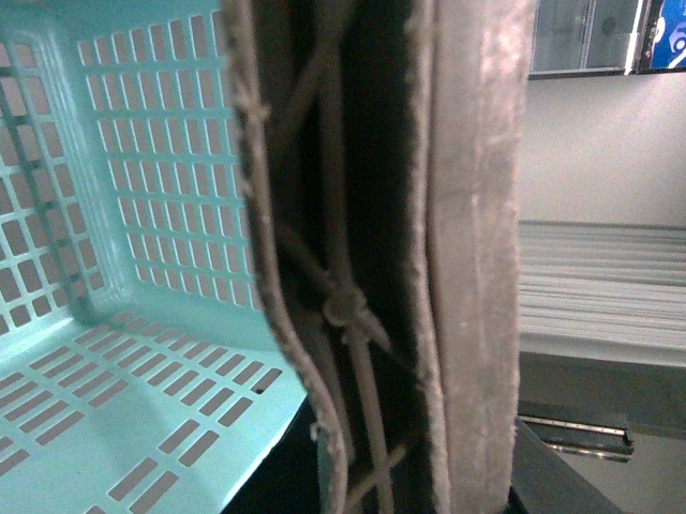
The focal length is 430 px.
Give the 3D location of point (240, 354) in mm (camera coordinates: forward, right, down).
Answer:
(292, -70, 63)

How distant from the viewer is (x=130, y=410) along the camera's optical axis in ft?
0.832

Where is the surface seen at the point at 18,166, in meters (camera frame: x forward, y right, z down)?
(0.274, -0.209, -0.063)

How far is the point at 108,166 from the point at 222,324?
14.2cm

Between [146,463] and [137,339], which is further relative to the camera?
[137,339]

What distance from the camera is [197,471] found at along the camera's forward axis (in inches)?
8.57

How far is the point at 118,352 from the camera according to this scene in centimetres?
29.7

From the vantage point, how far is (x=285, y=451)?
79 mm

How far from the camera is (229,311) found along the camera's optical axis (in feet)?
1.036

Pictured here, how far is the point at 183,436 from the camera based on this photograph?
237 mm

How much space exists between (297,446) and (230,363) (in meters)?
0.218

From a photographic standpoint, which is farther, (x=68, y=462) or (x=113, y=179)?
(x=113, y=179)

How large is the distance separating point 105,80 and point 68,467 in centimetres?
23.7

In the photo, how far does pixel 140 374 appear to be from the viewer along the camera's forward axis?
0.917 feet

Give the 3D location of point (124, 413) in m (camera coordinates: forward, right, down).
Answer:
(0.252, -0.129, 0.090)

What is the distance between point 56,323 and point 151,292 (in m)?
0.068

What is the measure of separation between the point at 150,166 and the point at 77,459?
18.7 centimetres

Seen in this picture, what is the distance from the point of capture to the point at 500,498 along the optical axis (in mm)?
73

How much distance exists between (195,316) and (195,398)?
0.260 ft

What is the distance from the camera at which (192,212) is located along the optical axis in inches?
11.71
